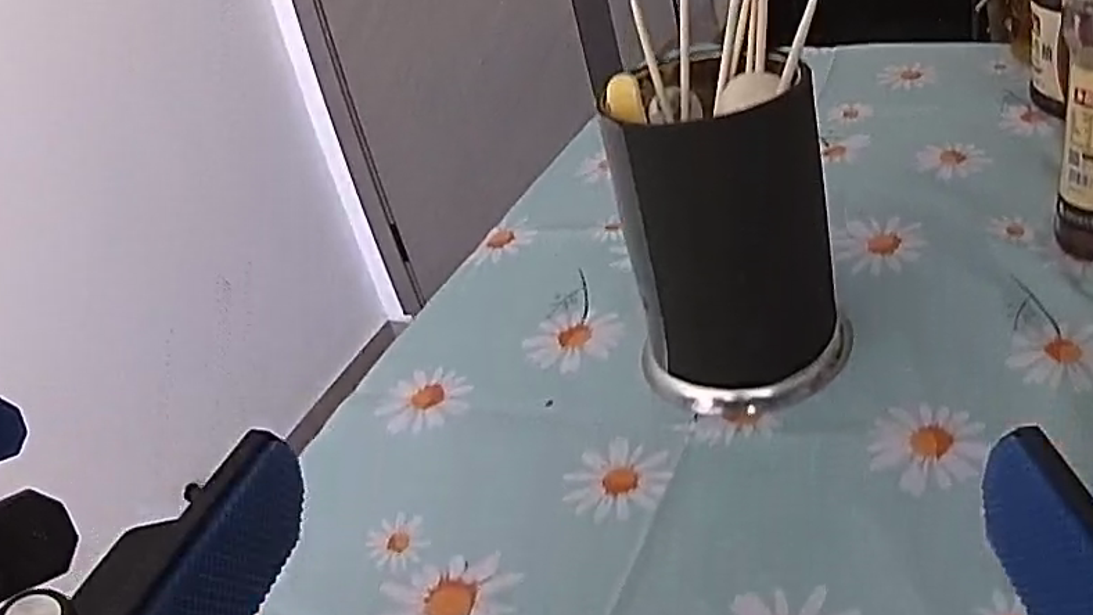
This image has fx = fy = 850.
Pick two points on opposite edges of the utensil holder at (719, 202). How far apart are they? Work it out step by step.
Physical size ≈ 9.9 cm
Edges: (634, 264), (827, 229)
Apparent size = √((827 - 634)² + (264 - 229)²) = 196 px
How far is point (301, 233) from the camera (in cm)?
186.1
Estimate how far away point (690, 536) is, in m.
0.371
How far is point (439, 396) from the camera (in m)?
0.498
